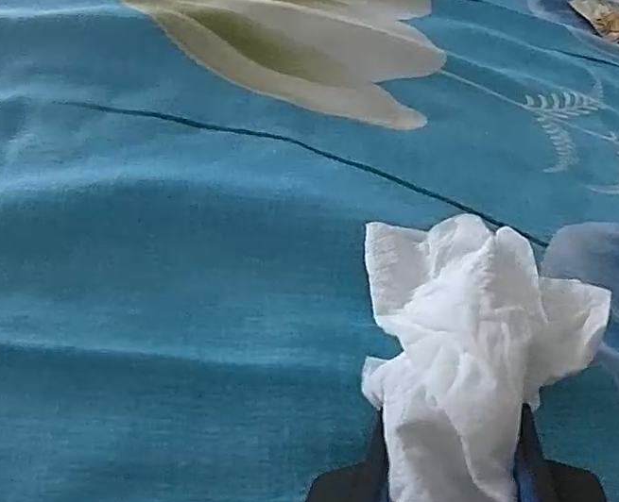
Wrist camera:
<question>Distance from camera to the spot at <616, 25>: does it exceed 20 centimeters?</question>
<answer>Yep</answer>
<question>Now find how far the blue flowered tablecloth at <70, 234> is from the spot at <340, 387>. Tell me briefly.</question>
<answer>Just about 8 centimeters.</answer>
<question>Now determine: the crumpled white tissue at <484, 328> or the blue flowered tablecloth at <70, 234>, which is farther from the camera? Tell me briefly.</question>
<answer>Looks like the blue flowered tablecloth.</answer>
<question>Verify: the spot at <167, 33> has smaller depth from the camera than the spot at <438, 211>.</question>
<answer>Nope</answer>
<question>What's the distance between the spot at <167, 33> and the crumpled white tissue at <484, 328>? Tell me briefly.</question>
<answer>~17 centimeters</answer>
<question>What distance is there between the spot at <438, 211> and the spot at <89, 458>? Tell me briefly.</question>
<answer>roughly 12 centimeters</answer>
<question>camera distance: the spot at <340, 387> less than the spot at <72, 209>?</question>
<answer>Yep</answer>
